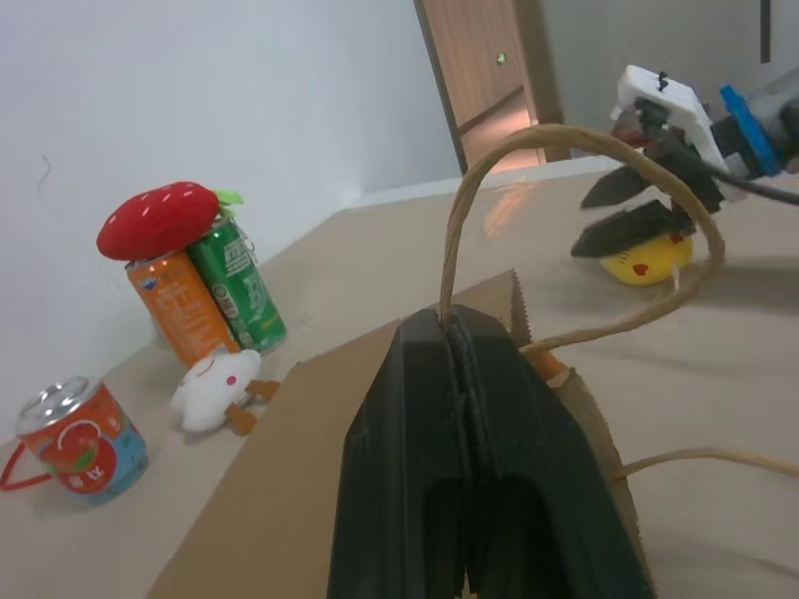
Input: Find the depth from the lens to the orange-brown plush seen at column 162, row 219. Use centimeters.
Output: approximately 44.9 cm
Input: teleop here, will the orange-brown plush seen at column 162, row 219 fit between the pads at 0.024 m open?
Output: no
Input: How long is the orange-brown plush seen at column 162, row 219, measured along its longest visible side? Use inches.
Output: approximately 4.5 in
